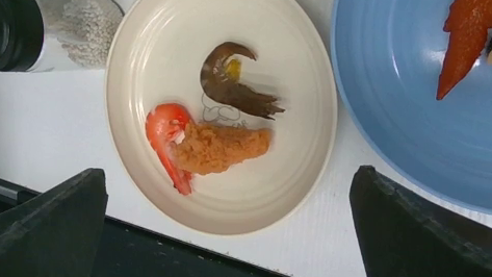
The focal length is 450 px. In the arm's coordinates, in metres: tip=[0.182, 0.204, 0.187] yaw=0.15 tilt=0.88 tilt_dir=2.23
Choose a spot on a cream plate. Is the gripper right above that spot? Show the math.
Cream plate: pixel (222, 3)
Going straight down, the gripper lands at: (354, 122)
Error right in the image ~ -0.106 m
Error up in the image ~ 0.078 m
Image right, in the arm's axes = (cos(yaw), sin(yaw)) = (cos(0.15), sin(0.15)) = (0.989, 0.149)
Image up, in the arm's axes = (-sin(yaw), cos(yaw)) = (-0.149, 0.989)
Move = error right * image right + error up * image up = -0.106 * (0.989, 0.149) + 0.078 * (-0.149, 0.989) = (-0.116, 0.061) m
Target = tip + move = (0.182, 0.204) + (-0.116, 0.061) = (0.066, 0.265) m
Distance to move = sqrt((-0.116)**2 + 0.061**2) = 0.131 m
Lined up (within 0.02 m)? 0.131 >= 0.02, so no
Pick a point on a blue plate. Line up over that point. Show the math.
Blue plate: pixel (414, 107)
Going straight down, the gripper lands at: (354, 122)
Error right in the image ~ 0.031 m
Error up in the image ~ 0.009 m
Image right, in the arm's axes = (cos(yaw), sin(yaw)) = (cos(0.15), sin(0.15)) = (0.989, 0.149)
Image up, in the arm's axes = (-sin(yaw), cos(yaw)) = (-0.149, 0.989)
Move = error right * image right + error up * image up = 0.031 * (0.989, 0.149) + 0.009 * (-0.149, 0.989) = (0.029, 0.014) m
Target = tip + move = (0.182, 0.204) + (0.029, 0.014) = (0.211, 0.218) m
Distance to move = sqrt(0.029**2 + 0.014**2) = 0.032 m
Lined up to begin with (within 0.02 m)? 0.032 >= 0.02, so no
